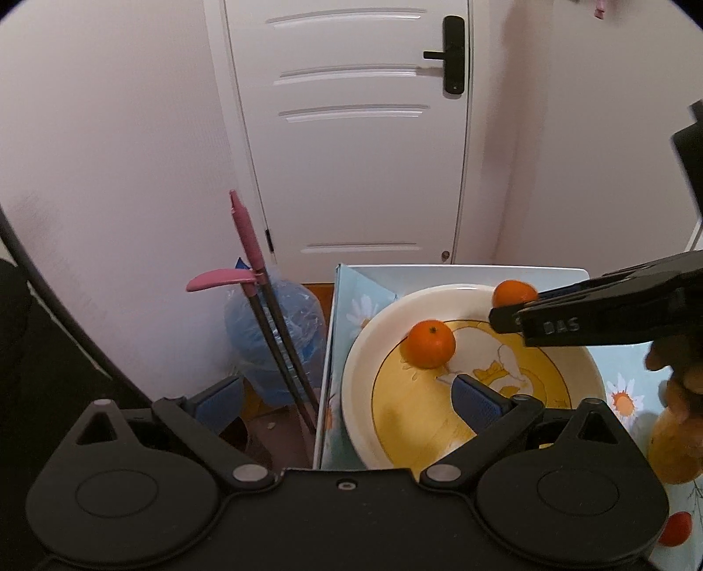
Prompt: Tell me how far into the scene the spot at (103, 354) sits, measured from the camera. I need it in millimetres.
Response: The camera is separated from the spot at (103, 354) by 286 mm.

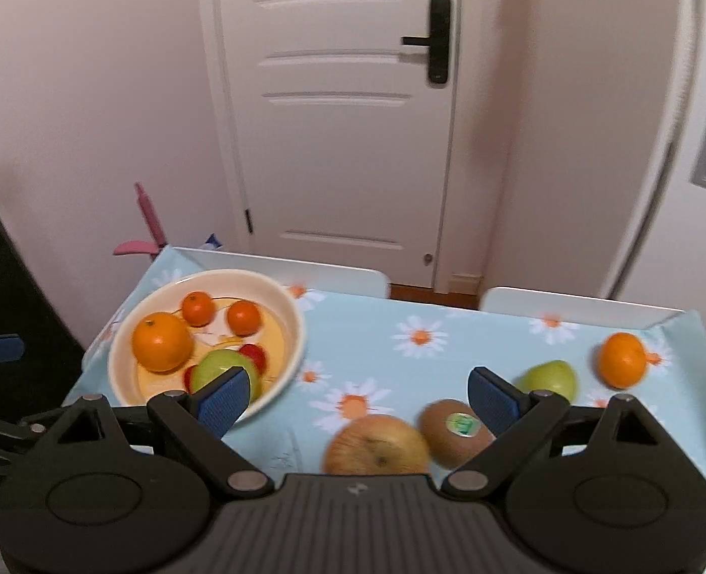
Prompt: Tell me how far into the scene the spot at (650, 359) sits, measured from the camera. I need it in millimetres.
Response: The camera is separated from the spot at (650, 359) by 328 mm.

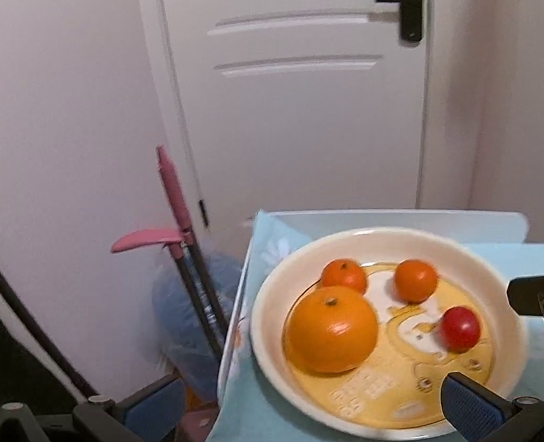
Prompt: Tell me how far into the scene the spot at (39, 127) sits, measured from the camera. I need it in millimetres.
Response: The camera is separated from the spot at (39, 127) by 670 mm.

